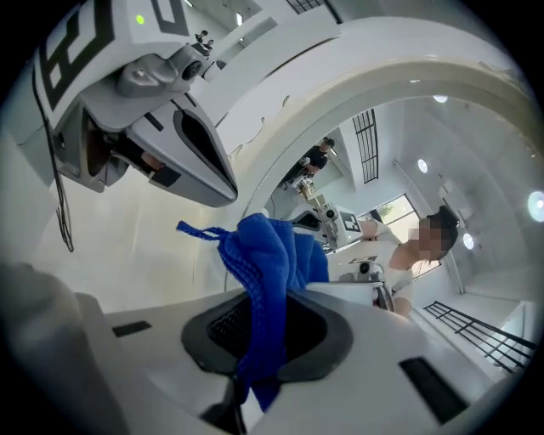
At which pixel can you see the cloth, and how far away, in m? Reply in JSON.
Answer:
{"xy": [268, 255], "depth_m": 0.090}

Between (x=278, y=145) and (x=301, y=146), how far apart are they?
0.131 feet

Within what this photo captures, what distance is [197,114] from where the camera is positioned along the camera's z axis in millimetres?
85

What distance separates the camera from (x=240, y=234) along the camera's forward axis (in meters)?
0.099

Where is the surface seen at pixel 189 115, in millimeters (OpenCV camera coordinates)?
(-66, -85, 76)

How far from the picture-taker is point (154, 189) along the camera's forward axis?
24.4cm

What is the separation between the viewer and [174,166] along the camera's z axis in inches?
2.48

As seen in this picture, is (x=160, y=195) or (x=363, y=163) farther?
(x=363, y=163)

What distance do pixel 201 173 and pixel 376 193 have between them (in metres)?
7.437

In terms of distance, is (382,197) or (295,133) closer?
(295,133)

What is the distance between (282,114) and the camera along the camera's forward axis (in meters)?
0.171

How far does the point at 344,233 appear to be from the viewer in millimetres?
240

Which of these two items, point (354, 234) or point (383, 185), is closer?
point (354, 234)

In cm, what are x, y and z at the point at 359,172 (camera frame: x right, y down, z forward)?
(391.3, -219.2, 491.3)

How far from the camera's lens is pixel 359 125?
303.0 cm

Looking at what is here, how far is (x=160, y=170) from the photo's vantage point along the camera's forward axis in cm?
6.2

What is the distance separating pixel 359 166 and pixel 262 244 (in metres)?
6.335

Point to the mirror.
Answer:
[408,81]

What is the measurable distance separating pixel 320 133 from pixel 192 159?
0.192 metres
